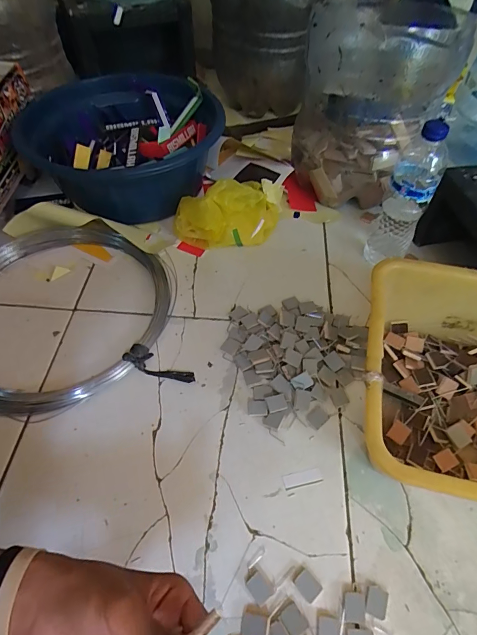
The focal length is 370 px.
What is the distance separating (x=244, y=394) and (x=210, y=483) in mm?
118

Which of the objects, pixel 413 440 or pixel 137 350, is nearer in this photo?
pixel 413 440

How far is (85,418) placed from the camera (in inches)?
18.73

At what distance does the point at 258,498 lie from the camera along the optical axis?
425 mm

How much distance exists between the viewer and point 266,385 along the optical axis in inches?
19.49

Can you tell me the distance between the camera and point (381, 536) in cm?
40.0

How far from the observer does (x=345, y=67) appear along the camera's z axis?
525 mm

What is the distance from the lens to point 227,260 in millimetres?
636

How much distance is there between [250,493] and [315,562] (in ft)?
0.31

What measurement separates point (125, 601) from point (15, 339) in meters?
0.42

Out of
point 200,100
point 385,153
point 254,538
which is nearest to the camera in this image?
point 254,538

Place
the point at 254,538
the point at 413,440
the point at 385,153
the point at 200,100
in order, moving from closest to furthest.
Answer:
the point at 254,538 < the point at 413,440 < the point at 385,153 < the point at 200,100

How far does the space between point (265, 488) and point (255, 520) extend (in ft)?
0.11

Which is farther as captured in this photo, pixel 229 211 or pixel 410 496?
pixel 229 211

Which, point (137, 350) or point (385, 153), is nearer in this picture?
point (137, 350)

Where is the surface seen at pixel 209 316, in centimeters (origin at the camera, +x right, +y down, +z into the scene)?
(-4.5, -0.2, 57.3)

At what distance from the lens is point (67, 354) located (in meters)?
0.53

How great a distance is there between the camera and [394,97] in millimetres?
540

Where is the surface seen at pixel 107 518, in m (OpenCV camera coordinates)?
(-0.146, 0.224, 0.416)

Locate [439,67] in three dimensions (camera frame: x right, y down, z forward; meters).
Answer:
(0.273, -0.340, 0.506)

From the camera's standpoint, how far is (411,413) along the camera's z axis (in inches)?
18.03

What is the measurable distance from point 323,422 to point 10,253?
1.788 feet

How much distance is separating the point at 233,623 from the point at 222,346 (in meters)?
0.31
